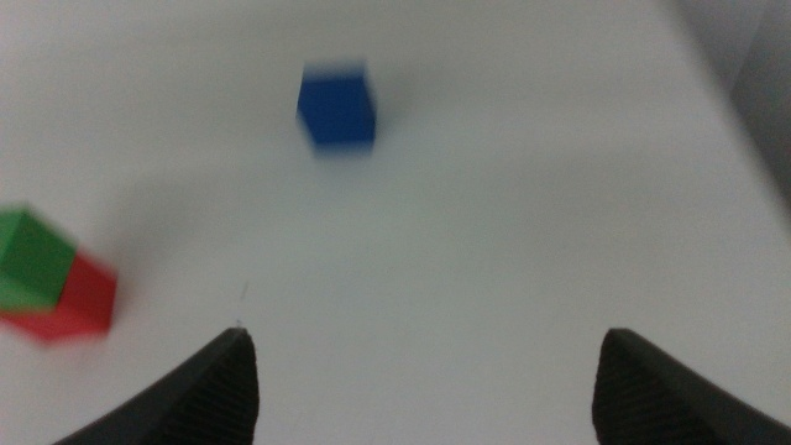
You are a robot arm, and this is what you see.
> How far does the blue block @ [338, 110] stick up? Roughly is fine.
5 centimeters
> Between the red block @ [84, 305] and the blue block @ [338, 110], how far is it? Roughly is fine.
22 centimeters
